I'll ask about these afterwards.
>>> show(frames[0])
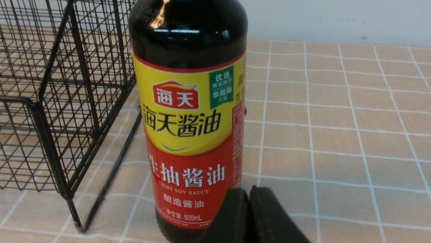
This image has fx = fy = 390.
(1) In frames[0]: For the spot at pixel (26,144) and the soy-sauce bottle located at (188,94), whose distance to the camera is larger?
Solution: the spot at pixel (26,144)
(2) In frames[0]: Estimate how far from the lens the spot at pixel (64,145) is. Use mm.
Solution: 398 mm
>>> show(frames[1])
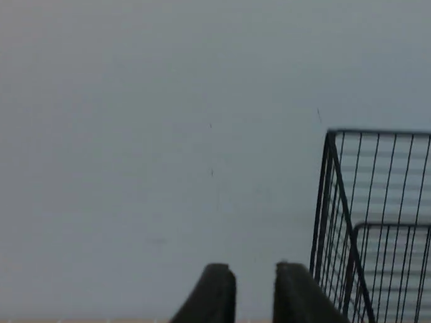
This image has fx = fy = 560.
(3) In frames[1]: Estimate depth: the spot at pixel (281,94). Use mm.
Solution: 502 mm
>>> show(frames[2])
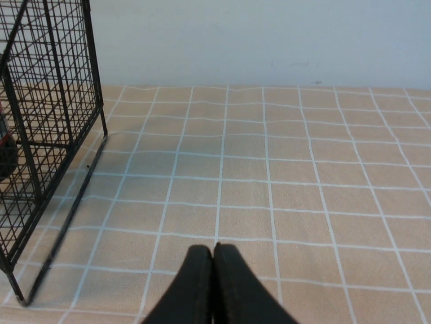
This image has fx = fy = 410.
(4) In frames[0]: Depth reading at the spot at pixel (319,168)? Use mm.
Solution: 373 mm
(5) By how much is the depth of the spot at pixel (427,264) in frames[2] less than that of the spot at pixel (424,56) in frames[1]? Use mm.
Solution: 163 mm
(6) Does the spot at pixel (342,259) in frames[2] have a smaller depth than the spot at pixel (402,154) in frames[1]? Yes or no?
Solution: yes
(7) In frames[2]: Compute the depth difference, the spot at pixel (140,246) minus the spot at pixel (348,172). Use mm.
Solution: -93 mm
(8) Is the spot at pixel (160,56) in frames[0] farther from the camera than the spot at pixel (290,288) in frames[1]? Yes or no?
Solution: yes
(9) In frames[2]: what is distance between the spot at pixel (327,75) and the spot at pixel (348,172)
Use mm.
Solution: 205 mm
